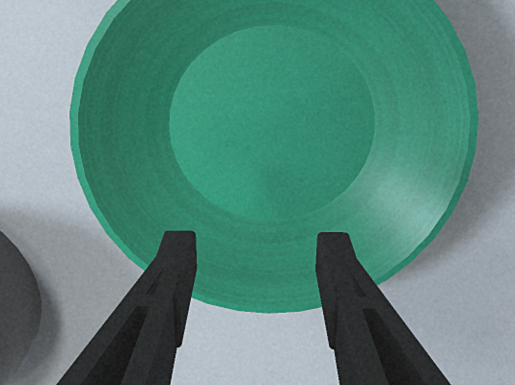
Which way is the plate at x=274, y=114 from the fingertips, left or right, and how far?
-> 0.7 cm right
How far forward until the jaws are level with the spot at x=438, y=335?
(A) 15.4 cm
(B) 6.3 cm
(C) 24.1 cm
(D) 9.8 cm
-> D
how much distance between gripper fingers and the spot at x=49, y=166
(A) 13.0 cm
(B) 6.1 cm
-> A
